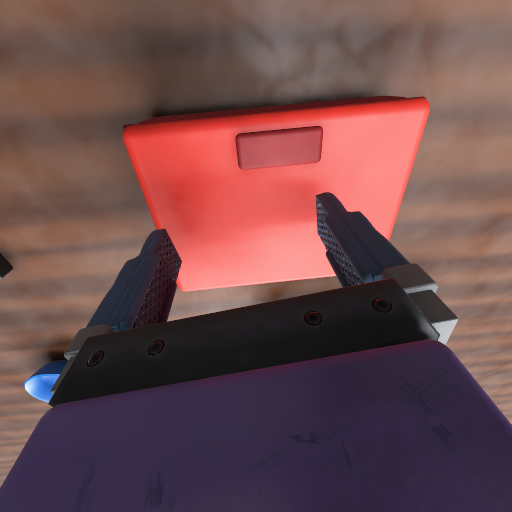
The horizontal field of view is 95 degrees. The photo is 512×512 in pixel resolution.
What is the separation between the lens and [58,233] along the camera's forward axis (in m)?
0.220

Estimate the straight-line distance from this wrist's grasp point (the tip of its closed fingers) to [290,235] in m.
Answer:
0.041

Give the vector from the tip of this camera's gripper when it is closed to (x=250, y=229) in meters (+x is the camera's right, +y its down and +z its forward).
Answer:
(0.004, -0.003, 0.017)

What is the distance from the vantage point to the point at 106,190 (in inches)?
7.84

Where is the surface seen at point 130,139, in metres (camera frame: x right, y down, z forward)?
(-0.070, -0.065, 0.131)

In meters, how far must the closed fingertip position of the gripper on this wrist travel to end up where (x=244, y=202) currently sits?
0.020

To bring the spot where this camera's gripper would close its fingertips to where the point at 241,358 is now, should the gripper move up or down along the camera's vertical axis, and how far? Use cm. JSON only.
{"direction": "down", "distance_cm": 4.1}

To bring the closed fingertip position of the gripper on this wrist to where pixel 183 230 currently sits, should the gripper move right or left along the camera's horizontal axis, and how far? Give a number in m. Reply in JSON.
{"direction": "left", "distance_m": 0.044}

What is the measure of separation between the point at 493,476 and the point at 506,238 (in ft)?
1.113

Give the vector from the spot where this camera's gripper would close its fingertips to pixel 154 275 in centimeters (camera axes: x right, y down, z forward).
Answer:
(-4.5, 2.7, -3.2)

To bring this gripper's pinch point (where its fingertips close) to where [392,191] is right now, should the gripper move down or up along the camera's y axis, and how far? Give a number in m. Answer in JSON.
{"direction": "up", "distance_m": 0.028}

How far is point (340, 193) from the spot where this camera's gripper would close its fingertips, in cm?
7.0

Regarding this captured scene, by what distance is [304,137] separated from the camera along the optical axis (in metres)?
0.130

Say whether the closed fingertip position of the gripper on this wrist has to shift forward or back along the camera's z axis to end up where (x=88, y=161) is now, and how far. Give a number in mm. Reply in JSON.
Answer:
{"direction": "forward", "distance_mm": 33}

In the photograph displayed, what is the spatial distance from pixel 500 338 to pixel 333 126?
19.18 inches

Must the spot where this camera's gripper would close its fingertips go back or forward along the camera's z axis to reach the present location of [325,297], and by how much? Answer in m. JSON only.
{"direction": "back", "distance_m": 0.087}

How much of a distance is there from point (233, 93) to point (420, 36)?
0.129 m

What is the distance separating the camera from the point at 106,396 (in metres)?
0.056

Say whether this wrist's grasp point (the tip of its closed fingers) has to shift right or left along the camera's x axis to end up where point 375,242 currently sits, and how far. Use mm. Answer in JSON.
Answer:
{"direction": "right", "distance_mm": 56}

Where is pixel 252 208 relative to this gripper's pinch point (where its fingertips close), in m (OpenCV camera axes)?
(0.006, -0.016, 0.008)
